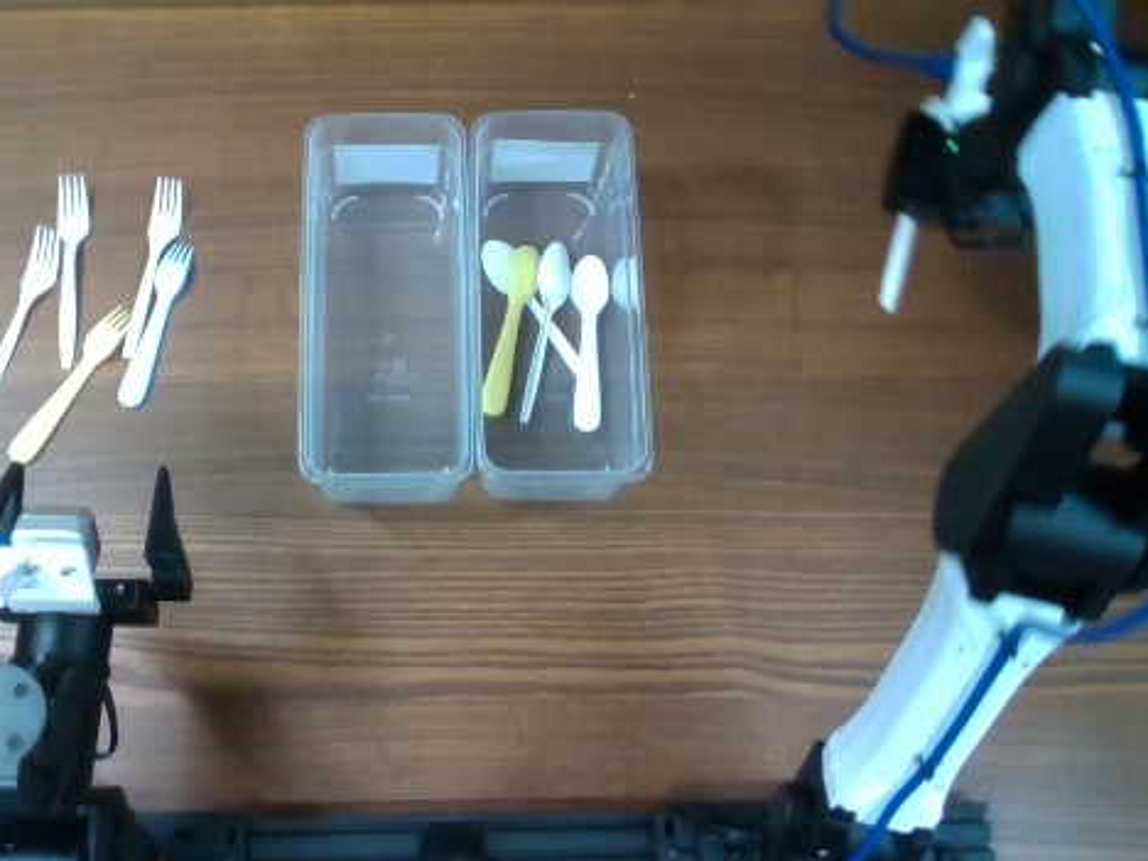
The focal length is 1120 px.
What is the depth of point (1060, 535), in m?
0.534
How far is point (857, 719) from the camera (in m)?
0.683
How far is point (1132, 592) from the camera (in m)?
0.547
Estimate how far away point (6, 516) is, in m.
0.746
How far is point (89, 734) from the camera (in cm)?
67.2
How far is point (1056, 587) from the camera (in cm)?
57.3
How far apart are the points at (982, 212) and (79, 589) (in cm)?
66.3
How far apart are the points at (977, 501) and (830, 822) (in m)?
0.240
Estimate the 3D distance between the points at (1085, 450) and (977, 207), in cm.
33.0
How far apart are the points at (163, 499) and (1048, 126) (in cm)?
56.0
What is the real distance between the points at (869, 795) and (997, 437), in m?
0.244
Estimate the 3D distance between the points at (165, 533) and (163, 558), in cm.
1.9
